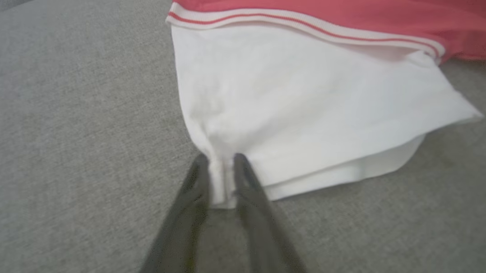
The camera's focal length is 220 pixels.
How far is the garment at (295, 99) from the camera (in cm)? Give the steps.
Actual span: about 12.3 cm
Opposite edges: (184, 118), (442, 75)
Apparent span = sqrt((442 - 184)^2 + (118 - 75)^2) = 262 px
Depth = focal length * actual span / apparent span = 220 * 12.3 / 262 = 10.3 cm
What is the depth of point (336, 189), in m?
0.094
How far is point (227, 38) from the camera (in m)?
0.130
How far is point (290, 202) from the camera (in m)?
0.092
